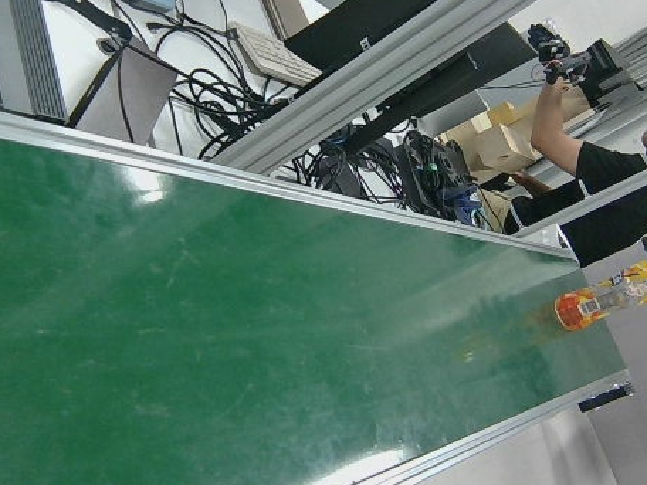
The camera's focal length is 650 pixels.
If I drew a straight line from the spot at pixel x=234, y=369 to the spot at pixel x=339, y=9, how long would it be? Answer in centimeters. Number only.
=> 81.8
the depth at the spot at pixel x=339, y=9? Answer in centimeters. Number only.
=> 109.9
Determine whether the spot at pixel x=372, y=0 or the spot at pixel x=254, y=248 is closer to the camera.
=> spot at pixel x=254, y=248
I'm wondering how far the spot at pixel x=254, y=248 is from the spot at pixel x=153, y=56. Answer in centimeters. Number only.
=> 48.5
